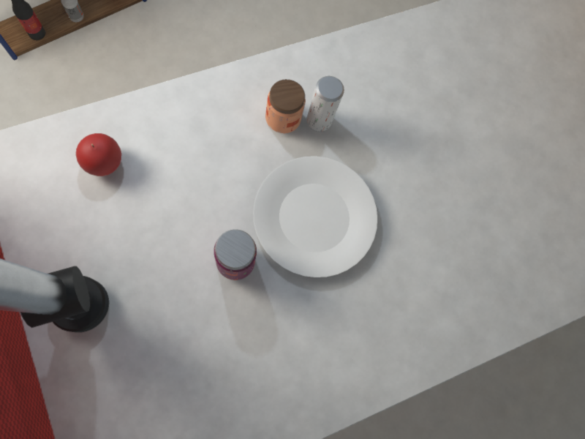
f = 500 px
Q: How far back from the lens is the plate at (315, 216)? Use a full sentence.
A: The plate at (315, 216) is at a depth of 975 mm.
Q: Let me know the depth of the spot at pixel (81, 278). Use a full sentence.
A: Seen from the camera, the spot at pixel (81, 278) lies at a depth of 782 mm.
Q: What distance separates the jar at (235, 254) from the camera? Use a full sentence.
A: The jar at (235, 254) is at a depth of 825 mm.
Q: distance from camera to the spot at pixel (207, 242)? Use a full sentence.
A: The estimated depth of the spot at pixel (207, 242) from the camera is 943 mm.
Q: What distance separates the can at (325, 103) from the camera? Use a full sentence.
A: The image puts the can at (325, 103) at a depth of 912 mm.
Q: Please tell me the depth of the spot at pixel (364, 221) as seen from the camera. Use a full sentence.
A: The image puts the spot at pixel (364, 221) at a depth of 973 mm.
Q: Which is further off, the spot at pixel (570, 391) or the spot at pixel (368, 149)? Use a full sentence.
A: Comparing the spot at pixel (570, 391) with the spot at pixel (368, 149), the object at greater depth is the spot at pixel (570, 391).
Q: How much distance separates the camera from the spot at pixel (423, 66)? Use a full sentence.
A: The spot at pixel (423, 66) appears at a camera distance of 1097 mm.
